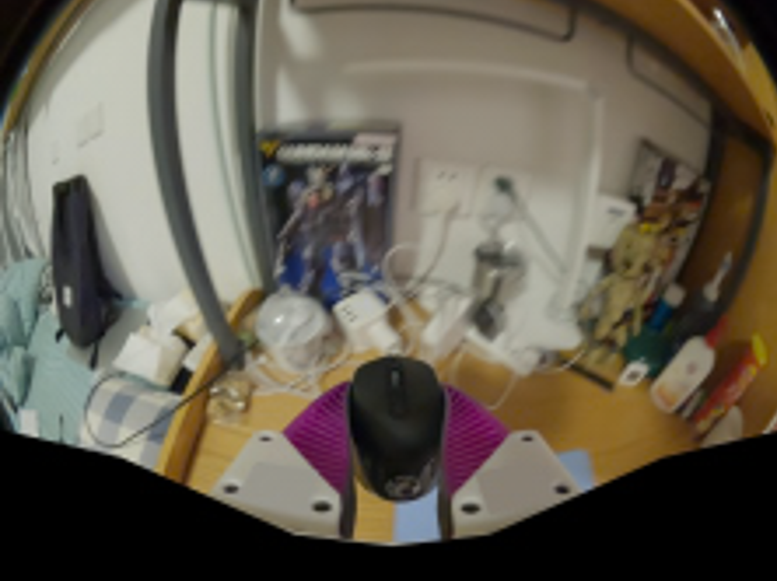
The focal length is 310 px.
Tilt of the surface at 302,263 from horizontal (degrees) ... 88
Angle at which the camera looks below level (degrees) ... 41
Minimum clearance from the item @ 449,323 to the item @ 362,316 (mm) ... 28
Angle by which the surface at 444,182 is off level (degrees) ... 84
